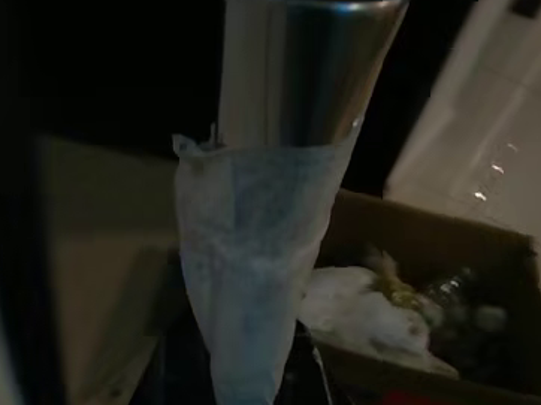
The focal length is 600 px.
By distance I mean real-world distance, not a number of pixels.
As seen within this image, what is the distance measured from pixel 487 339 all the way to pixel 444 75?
40.3cm

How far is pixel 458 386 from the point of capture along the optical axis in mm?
770

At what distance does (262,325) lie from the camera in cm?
6.8

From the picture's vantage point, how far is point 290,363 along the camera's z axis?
77mm

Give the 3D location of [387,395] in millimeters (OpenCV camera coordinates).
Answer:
(156, 257, 805)

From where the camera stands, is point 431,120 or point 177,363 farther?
point 431,120

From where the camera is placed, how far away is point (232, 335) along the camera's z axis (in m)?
0.068

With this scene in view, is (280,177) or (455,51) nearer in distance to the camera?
(280,177)

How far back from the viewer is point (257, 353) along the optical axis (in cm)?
6.9

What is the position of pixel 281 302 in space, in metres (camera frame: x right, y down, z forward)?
(0.001, 0.011, 0.068)

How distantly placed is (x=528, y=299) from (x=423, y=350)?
0.185 m

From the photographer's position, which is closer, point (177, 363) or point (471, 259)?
point (177, 363)

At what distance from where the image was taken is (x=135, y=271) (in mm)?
982

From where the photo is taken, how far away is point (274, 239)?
64mm

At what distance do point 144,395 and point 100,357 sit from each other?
0.835 metres

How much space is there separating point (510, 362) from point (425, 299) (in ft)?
0.477

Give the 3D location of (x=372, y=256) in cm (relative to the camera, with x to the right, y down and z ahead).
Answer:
(15.7, 8.5, 95.8)

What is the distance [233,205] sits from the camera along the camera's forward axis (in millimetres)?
63

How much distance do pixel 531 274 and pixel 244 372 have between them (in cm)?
94.4

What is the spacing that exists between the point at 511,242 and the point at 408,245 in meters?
0.150

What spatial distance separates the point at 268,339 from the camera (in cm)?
6.9
